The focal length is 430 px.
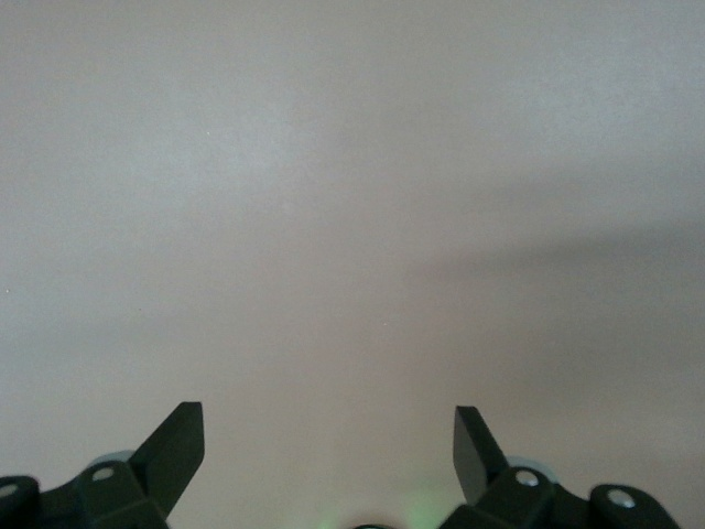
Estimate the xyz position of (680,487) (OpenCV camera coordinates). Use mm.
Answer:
(489, 329, 640)

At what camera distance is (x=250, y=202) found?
1.872 ft

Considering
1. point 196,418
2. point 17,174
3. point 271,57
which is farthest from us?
point 17,174

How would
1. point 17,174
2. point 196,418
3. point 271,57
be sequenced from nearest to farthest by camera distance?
point 196,418, point 271,57, point 17,174

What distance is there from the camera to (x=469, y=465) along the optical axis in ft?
0.434

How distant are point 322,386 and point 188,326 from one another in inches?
8.34

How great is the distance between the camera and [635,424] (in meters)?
0.620

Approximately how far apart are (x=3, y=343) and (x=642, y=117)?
3.080 ft

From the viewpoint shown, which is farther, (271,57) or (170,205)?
(170,205)

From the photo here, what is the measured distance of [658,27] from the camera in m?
0.502

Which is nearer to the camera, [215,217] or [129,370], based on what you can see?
[215,217]

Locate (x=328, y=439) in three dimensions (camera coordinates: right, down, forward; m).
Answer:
(-0.041, 0.258, 0.647)

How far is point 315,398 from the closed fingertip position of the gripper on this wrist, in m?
0.488

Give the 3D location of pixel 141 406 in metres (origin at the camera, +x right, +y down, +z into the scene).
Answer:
(-0.328, 0.209, 0.648)

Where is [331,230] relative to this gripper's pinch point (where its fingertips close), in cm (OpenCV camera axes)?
(-2.3, -11.4, 41.1)

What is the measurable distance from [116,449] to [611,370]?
29.85 inches

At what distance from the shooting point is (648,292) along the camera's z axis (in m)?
0.575

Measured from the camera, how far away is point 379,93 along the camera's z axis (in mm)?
532

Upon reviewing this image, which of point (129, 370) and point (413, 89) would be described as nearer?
point (413, 89)

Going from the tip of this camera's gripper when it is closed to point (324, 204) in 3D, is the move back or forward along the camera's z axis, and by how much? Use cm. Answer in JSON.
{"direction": "forward", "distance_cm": 40.3}

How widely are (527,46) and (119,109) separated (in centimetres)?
52.0

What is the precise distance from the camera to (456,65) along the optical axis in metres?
0.521

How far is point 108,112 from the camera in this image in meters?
0.552

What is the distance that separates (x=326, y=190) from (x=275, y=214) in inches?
2.99

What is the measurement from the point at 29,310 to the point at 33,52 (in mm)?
352

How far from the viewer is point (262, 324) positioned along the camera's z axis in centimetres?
61.0

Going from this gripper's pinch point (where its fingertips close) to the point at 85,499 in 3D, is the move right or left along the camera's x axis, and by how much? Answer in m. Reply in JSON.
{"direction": "left", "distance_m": 0.052}
